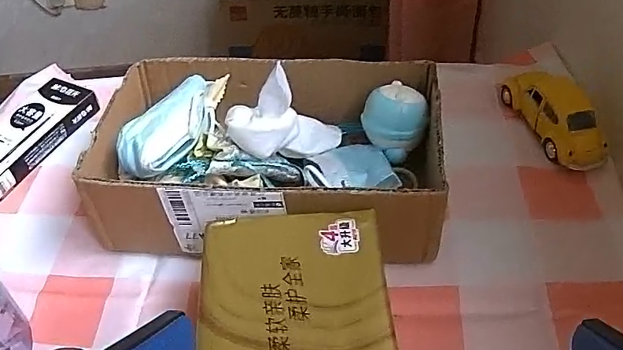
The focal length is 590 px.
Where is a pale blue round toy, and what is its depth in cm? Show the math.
Position in the image: (398, 113)
Edges: (366, 97), (421, 140)
Size in pixels = sqrt((421 - 366)**2 + (140 - 97)**2) = 70 px
True size ~ 4.7 cm
Depth = focal length * true size / size in pixels = 590 * 4.7 / 70 = 39.6 cm
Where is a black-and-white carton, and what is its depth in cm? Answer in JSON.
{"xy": [24, 137], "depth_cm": 43.0}
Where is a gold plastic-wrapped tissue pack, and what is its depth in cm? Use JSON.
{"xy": [296, 329], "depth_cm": 26.0}
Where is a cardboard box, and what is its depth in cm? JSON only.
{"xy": [366, 201], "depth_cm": 32.2}
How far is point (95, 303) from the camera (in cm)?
33.7
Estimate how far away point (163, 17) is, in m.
1.327
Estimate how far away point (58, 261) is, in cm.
36.1
